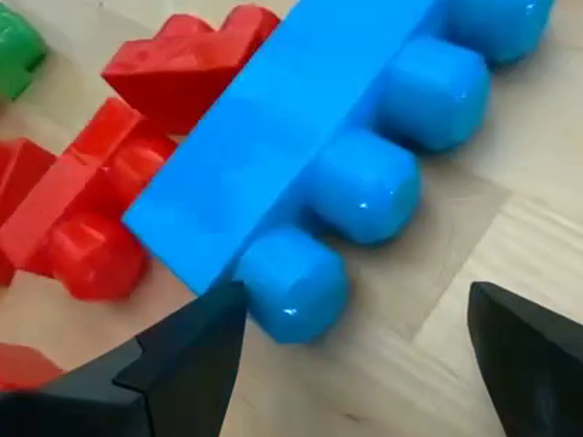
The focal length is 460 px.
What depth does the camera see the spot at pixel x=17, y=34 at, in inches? 9.8 in
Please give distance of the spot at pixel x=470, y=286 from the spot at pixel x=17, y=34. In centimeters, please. 25.9 cm
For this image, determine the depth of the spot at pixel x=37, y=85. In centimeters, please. 26.4 cm
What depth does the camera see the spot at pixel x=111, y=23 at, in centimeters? 25.7 cm
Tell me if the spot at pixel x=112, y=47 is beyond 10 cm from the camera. Yes
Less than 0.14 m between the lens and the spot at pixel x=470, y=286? Yes
